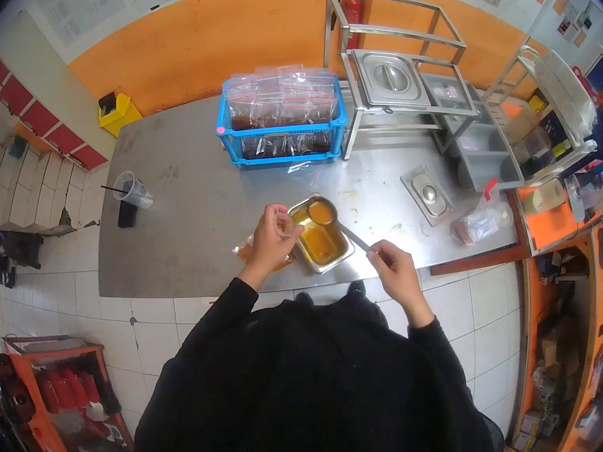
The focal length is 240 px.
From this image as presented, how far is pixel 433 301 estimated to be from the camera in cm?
136.8

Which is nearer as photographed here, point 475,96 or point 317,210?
point 317,210

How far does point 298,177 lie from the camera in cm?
67.9

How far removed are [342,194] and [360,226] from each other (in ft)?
0.331

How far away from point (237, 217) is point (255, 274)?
0.880ft

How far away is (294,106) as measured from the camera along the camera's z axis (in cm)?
53.5

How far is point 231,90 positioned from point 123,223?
547mm

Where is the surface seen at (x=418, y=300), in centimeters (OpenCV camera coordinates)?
(18.5, 11.8, 33.7)

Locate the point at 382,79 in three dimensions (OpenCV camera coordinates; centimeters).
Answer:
(19.3, -35.2, 47.6)

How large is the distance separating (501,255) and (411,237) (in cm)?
58.5

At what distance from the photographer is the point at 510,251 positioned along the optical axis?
715 millimetres

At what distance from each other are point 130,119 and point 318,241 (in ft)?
6.464

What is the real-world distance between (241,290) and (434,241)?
21.30 inches

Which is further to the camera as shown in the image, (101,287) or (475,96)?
(475,96)

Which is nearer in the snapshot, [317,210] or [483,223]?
[317,210]

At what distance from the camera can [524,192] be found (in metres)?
0.604

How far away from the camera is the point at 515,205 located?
0.612 metres

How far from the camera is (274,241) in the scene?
434mm

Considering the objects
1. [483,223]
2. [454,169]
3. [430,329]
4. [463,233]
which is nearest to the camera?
[430,329]

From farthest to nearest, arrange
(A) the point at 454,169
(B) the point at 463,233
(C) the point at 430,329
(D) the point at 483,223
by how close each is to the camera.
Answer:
(A) the point at 454,169 > (B) the point at 463,233 > (D) the point at 483,223 > (C) the point at 430,329

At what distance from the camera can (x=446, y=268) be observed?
114.8 centimetres

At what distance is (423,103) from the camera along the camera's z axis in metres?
0.458

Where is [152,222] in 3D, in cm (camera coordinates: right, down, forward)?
(-46.7, -1.0, 65.3)
